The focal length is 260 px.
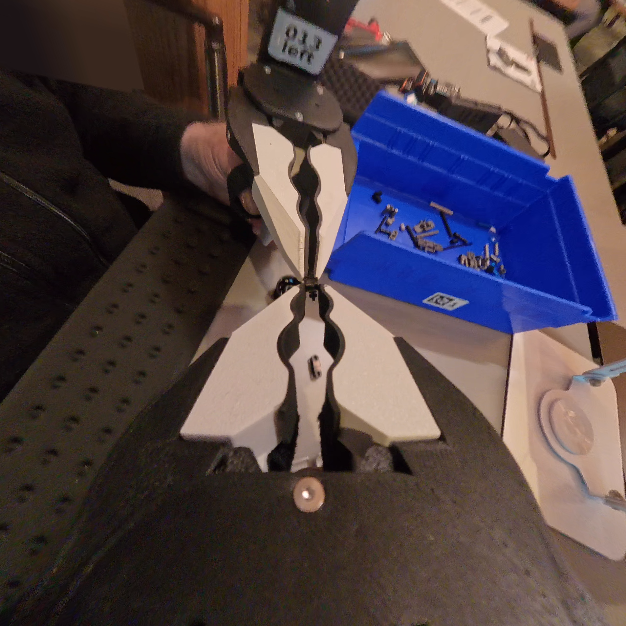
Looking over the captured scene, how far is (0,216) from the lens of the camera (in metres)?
0.162

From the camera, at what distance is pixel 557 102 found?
0.756 meters

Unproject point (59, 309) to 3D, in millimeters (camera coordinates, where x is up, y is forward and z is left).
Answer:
(3, 210, 202)

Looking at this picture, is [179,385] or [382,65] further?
[382,65]

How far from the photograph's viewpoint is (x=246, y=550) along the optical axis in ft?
0.140

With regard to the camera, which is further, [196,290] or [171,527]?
[196,290]

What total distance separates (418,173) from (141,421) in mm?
427

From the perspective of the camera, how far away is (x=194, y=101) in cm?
49.4

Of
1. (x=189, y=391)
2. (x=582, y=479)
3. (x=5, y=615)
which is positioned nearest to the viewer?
(x=189, y=391)

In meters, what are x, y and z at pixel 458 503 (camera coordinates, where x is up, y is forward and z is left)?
(-0.035, 0.049, -0.027)

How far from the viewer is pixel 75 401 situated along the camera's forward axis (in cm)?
19.3

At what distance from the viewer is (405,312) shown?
0.326 m

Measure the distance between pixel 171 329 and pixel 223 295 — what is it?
5.8 cm

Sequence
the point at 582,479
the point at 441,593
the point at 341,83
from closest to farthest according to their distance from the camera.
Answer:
the point at 441,593, the point at 582,479, the point at 341,83

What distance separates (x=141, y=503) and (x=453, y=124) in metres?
0.425

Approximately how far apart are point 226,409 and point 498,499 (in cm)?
6.3

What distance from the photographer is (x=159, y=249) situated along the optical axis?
0.251 meters

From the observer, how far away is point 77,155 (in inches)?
8.96

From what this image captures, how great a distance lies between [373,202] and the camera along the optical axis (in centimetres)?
37.9

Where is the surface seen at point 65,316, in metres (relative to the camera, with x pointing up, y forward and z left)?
(-0.003, 0.216, 0.203)

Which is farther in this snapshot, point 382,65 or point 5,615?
point 382,65

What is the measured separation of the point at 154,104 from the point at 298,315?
0.301 metres

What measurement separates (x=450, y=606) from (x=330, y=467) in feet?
0.730
